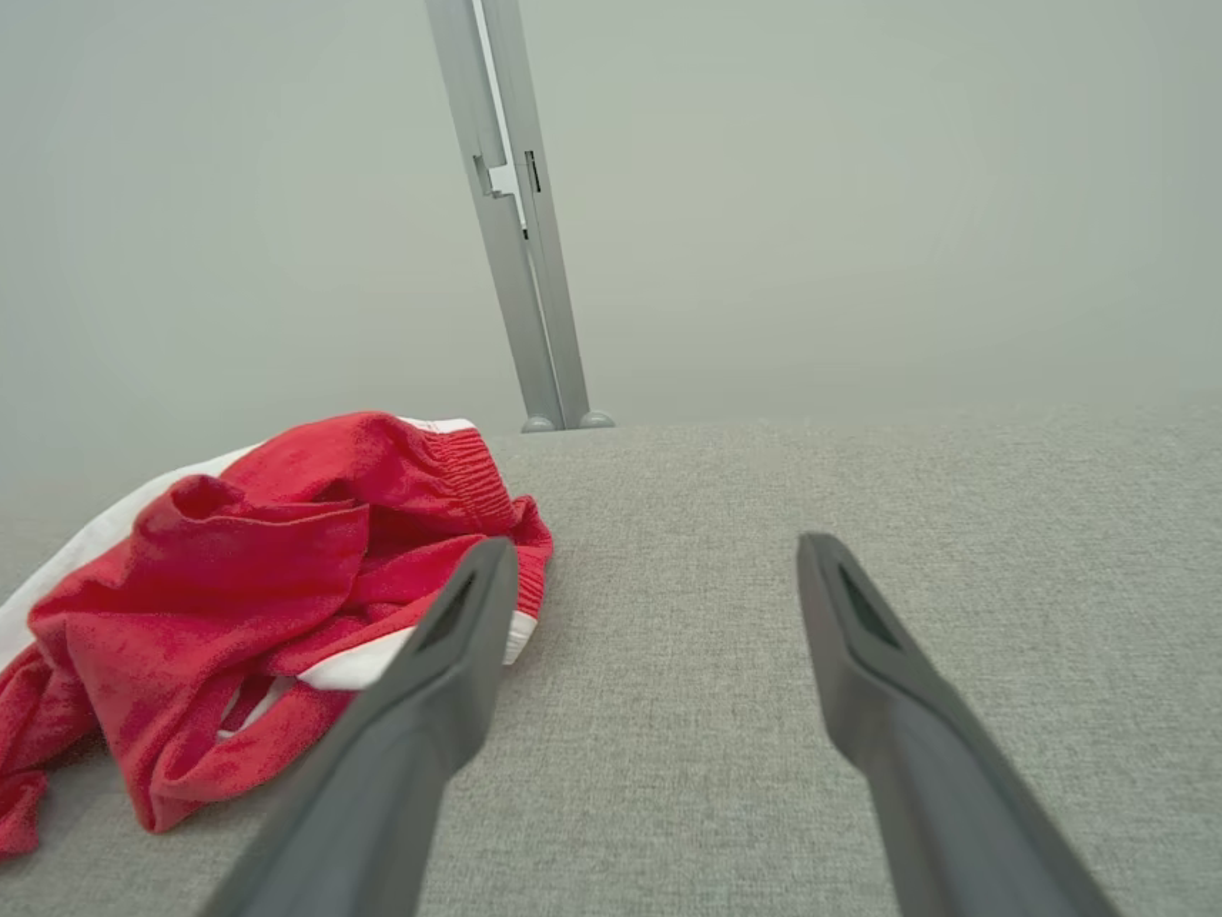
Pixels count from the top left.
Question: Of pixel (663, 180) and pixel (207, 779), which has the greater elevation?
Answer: Pixel (663, 180).

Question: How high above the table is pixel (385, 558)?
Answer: 0.040 meters.

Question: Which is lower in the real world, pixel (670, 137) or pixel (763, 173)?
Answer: Pixel (763, 173).

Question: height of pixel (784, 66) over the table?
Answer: 0.157 meters.

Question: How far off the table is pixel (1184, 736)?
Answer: 0.000 meters.

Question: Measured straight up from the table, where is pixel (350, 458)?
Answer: 0.080 meters.

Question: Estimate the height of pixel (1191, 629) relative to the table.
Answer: 0.000 meters.

